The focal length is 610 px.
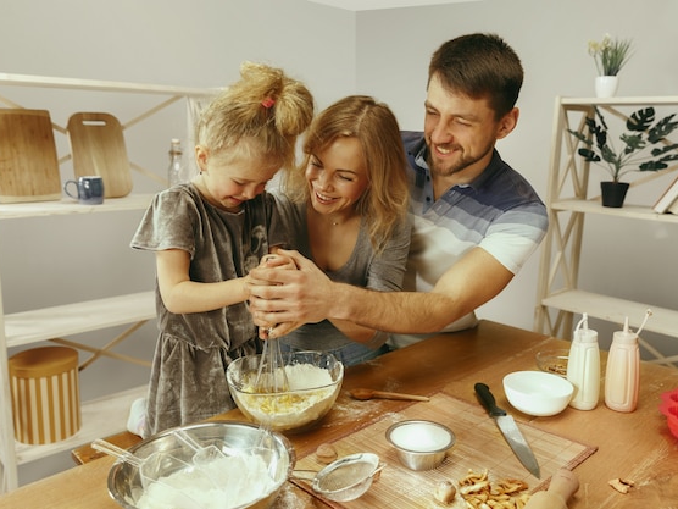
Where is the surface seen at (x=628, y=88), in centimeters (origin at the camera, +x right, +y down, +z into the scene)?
(126, -72, 263)

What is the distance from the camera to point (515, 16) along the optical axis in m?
2.91

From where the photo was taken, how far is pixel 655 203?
8.22ft

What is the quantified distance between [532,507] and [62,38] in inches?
89.7

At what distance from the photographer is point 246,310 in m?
1.49

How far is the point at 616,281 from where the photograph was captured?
9.25ft

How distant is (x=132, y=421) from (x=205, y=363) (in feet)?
1.08

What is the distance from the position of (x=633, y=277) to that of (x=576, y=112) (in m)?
0.80

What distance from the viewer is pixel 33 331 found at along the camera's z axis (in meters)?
2.08

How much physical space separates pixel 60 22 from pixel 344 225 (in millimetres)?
1464

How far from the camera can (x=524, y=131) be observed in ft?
9.82

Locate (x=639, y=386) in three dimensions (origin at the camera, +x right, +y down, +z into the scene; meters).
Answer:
(0.68, 0.30, 1.37)

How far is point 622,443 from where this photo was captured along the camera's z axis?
3.67 ft

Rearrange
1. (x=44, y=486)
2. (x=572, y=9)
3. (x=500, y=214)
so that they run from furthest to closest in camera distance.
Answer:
(x=572, y=9) → (x=500, y=214) → (x=44, y=486)

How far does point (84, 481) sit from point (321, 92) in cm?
272

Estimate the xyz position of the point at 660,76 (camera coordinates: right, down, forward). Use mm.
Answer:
(1346, -746, 2534)

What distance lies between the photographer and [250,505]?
79cm

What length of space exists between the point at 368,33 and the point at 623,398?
8.98 feet

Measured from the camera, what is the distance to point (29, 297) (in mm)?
2400

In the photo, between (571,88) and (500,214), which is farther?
(571,88)

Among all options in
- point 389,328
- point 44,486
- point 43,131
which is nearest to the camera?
point 44,486

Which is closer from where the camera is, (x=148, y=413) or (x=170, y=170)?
(x=148, y=413)

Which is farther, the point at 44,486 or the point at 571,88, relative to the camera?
the point at 571,88
